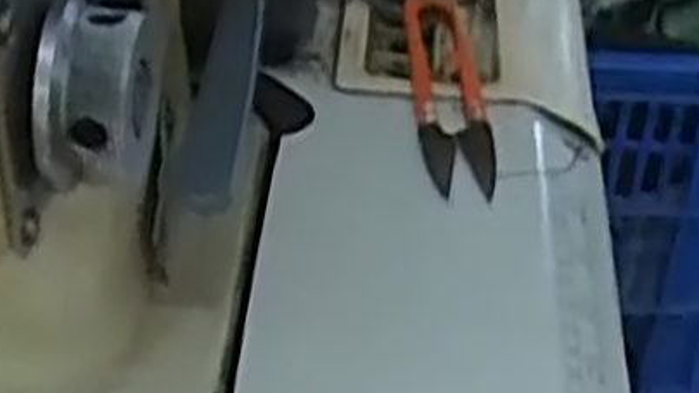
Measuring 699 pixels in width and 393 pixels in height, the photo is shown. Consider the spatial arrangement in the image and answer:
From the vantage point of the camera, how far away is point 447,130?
49.5 centimetres

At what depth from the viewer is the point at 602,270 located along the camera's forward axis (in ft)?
1.523

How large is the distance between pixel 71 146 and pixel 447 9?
0.958ft

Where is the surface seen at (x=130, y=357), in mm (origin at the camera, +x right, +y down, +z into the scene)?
(-64, 47, 417)

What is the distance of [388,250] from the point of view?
452mm

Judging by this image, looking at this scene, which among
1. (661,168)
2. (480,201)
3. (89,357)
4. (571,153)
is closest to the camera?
(89,357)

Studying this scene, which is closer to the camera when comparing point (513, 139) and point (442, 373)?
point (442, 373)

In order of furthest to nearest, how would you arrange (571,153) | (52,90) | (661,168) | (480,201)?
(661,168), (571,153), (480,201), (52,90)

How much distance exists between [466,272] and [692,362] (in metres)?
0.514

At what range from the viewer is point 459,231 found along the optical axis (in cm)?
45.3

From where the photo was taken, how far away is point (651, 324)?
0.879 meters

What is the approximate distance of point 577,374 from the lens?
427 mm

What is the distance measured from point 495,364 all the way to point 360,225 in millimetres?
70

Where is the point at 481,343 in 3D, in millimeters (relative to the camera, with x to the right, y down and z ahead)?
(41, 45, 425)

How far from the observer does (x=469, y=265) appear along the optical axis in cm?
44.4

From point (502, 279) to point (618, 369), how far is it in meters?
0.047

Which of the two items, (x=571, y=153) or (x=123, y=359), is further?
(x=571, y=153)

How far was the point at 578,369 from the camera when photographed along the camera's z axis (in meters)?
0.429

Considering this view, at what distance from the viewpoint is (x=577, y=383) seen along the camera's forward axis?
0.424 meters

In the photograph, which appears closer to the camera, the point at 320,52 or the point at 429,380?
the point at 429,380

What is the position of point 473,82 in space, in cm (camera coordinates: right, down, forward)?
(4.6, -4.3, 51.4)
